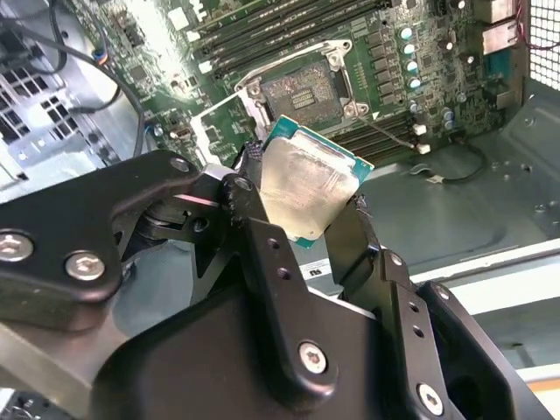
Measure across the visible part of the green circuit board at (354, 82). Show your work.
Real size ≈ 31.1 cm
Opposite edges: (126, 82), (494, 82)
Apparent size = 494 − 126 = 368 px
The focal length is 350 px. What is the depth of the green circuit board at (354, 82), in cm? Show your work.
Depth = focal length × real size / apparent size = 350 × 31.1 / 368 = 29.6 cm
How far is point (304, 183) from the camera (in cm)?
14.4
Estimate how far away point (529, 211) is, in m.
0.229
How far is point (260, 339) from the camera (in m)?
0.067
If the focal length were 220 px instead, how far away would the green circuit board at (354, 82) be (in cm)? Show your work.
Depth = focal length × real size / apparent size = 220 × 31.1 / 368 = 18.6 cm
